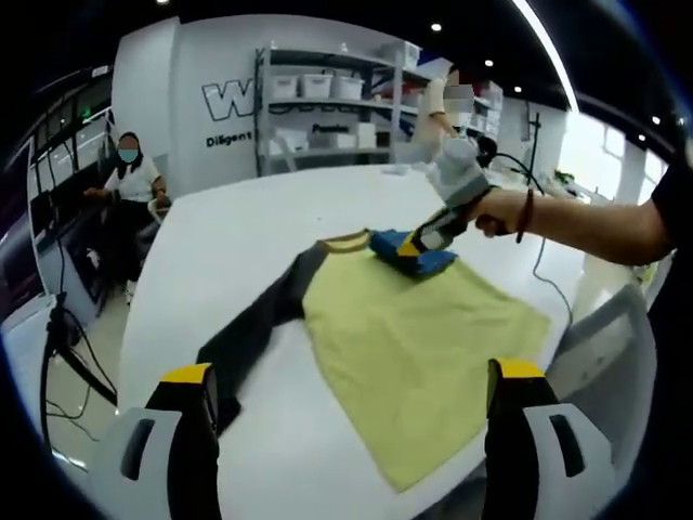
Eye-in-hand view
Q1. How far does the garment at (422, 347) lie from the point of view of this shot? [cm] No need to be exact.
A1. 27 centimeters

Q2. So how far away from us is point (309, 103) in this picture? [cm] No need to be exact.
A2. 218 centimeters

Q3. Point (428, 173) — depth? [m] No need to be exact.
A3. 0.27 meters

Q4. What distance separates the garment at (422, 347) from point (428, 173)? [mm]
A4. 222 millimeters

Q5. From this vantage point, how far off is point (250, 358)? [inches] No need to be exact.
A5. 10 inches

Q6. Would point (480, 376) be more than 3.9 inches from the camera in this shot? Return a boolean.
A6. true

